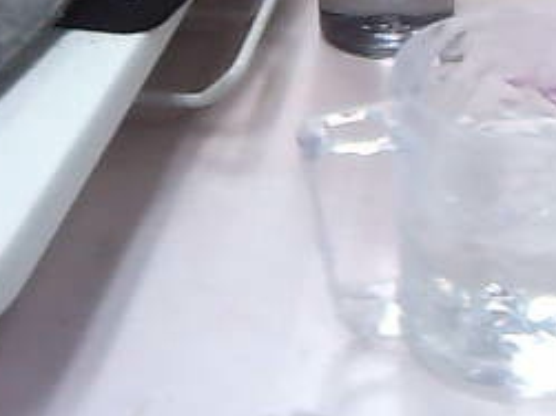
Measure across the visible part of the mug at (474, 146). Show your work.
Real size ≈ 11.5 cm
Endpoints: (441, 371), (495, 12)
Size in the image = √((495 − 441)² + (371 − 12)²) = 363 px
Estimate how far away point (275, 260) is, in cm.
37.1
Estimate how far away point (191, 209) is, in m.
0.397
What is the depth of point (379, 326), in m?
0.341
